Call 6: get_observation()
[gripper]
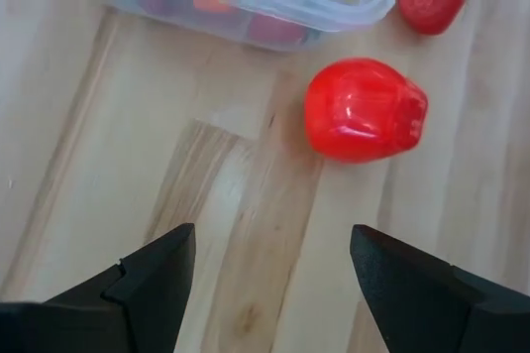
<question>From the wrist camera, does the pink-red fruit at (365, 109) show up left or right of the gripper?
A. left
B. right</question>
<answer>B</answer>
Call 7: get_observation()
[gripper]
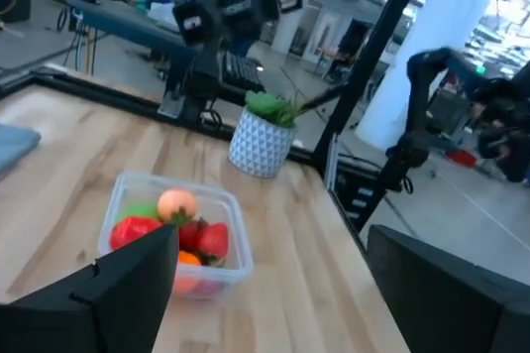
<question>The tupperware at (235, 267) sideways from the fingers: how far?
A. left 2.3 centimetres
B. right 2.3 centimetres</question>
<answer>A</answer>
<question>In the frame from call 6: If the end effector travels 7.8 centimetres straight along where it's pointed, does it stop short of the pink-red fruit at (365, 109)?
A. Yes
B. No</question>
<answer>B</answer>
